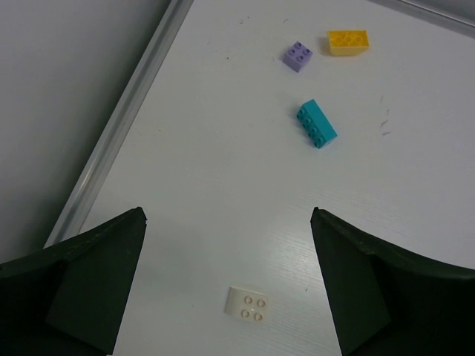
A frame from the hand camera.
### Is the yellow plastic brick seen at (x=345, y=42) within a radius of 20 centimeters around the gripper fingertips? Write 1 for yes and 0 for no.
0

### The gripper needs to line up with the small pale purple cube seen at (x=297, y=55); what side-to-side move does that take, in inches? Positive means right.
+3.8

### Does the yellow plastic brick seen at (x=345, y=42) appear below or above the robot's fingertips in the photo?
above

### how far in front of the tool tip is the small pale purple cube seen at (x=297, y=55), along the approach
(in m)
0.342

